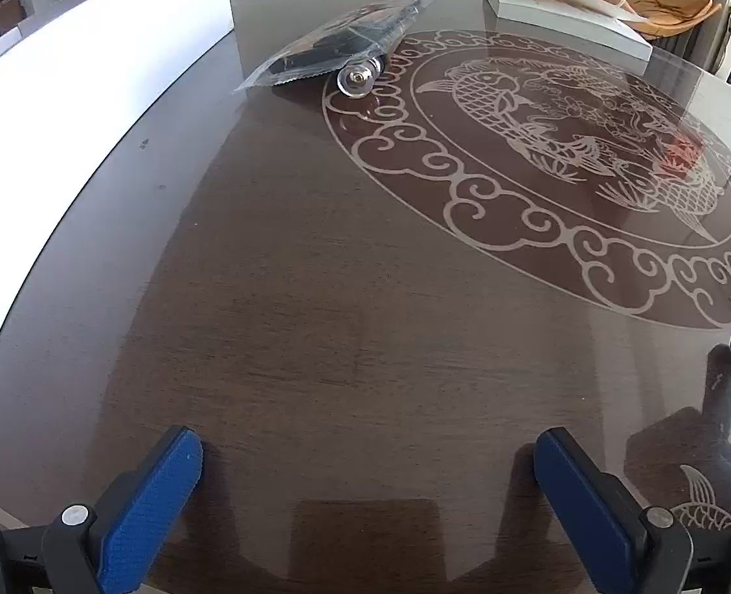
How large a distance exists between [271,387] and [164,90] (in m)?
0.255

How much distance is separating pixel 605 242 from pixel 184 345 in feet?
0.595

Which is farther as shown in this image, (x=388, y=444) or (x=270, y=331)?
(x=270, y=331)

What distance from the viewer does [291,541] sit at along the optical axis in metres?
0.096

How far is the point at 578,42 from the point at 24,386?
0.547 m

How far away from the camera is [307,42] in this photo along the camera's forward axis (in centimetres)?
21.9

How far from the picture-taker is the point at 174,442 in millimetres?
93

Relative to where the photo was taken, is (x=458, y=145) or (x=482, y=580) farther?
(x=458, y=145)

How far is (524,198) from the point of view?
172 millimetres

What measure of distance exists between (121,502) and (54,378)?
0.300ft

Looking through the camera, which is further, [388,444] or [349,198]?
[349,198]

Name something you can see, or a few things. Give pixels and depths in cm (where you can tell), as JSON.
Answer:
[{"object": "shiny metal cylinder", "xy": [359, 77], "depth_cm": 20.9}, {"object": "long white panel", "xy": [19, 141]}, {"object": "round glass table", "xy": [349, 322]}]

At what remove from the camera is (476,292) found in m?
0.142

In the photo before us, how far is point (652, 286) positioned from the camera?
0.474ft

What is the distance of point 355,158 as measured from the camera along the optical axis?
0.612 feet

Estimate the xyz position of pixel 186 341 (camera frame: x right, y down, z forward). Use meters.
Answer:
(-0.064, 0.016, 0.132)

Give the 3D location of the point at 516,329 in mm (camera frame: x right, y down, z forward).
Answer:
(53, 11, 134)

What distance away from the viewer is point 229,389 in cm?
12.2
